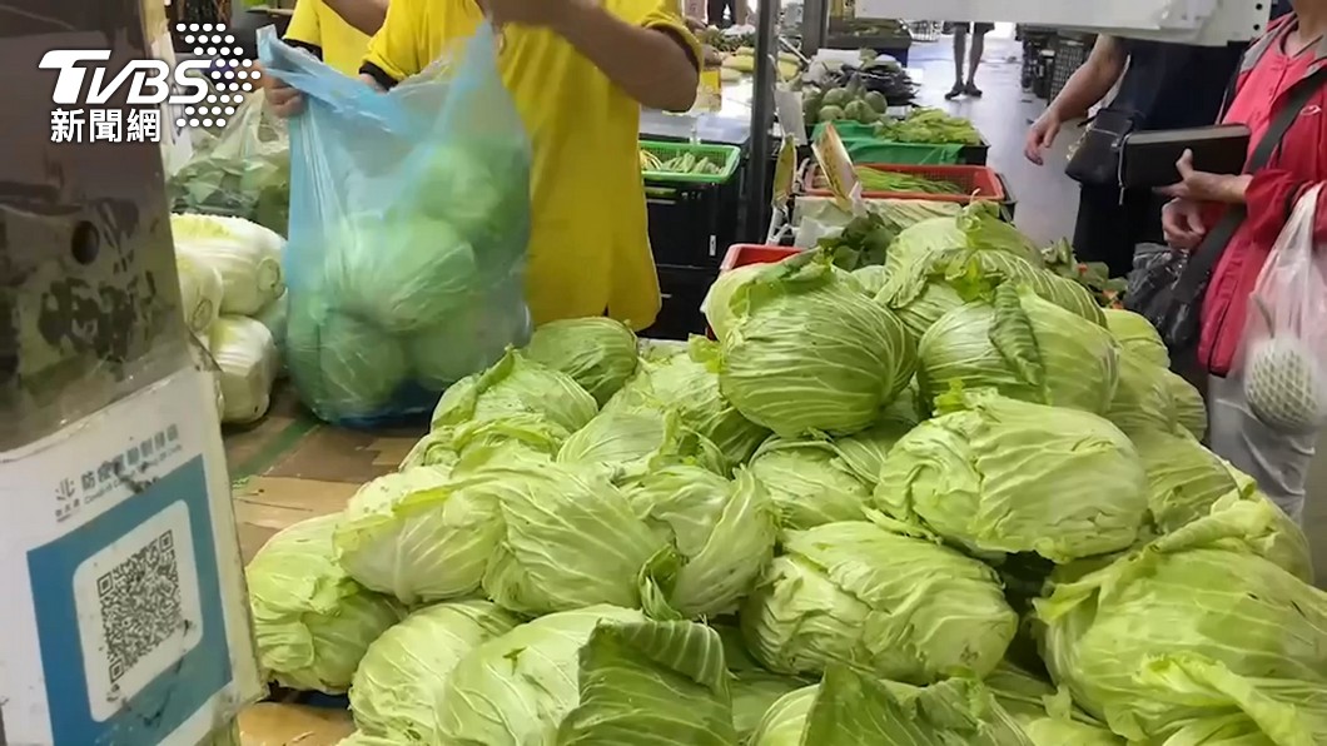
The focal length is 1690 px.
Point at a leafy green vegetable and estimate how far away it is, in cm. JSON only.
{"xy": [591, 682], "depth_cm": 154.8}
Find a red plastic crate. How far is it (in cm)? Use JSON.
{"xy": [950, 174], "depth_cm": 383.8}
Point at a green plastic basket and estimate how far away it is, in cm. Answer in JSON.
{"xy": [891, 150], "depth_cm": 449.6}
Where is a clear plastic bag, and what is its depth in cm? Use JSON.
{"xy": [402, 232], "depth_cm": 237.9}
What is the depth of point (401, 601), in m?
1.840
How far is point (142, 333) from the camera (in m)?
1.224
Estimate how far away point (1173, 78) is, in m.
4.001
